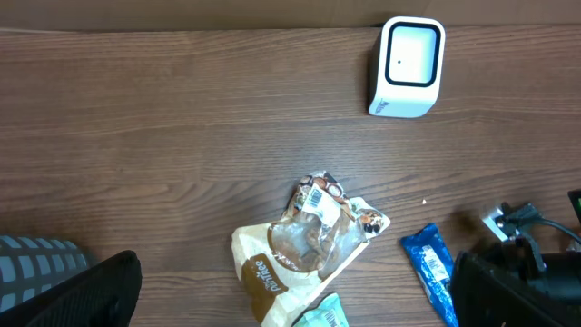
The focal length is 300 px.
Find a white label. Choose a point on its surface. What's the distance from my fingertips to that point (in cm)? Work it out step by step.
Where the fingertips would meet: pixel (288, 269), depth ≈ 9.5 cm
White label: pixel (434, 263), depth ≈ 40.1 cm
Ahead = object depth − fingertip depth = 40.1 − 9.5 = 30.6 cm
Right of the fingertips ≈ 19.6 cm
Down from the fingertips ≈ 10.1 cm
Total distance = √(ahead² + right² + down²) = √(30.6² + 19.6² + 10.1²) = 37.7 cm
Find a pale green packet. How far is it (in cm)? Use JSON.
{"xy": [321, 314], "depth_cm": 38.5}
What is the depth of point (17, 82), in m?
0.46
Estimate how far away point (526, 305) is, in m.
0.06
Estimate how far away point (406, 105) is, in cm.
42.4
